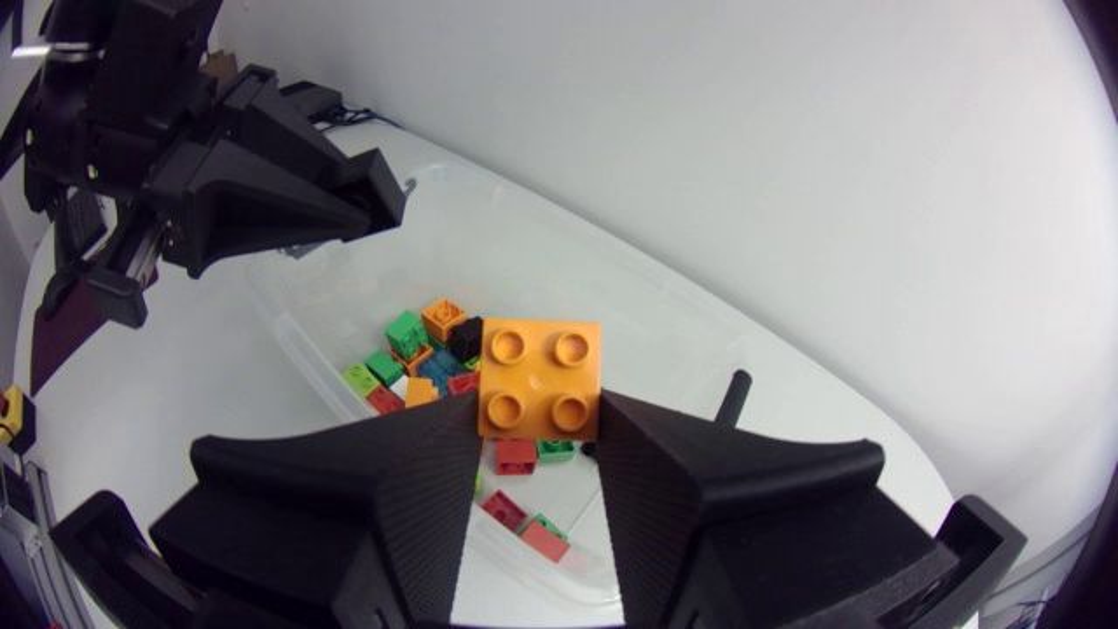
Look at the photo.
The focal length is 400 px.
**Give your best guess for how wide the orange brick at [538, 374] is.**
About 2.9 centimetres.

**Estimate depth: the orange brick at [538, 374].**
Estimated at 9.3 centimetres.

